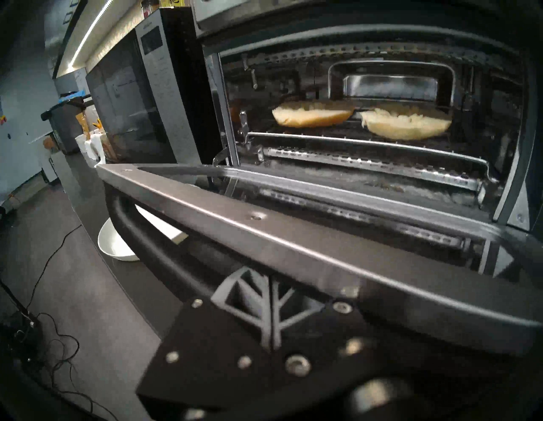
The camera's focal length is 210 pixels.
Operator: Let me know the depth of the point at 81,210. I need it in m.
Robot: Approx. 0.431 m.
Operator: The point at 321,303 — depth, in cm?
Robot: Approx. 7.9 cm.
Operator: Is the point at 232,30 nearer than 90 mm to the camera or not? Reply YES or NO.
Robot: NO.
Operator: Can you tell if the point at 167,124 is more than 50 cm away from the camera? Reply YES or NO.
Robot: NO.
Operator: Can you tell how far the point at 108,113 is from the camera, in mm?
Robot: Approx. 497 mm.
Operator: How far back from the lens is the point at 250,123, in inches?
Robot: Approx. 11.3 in.
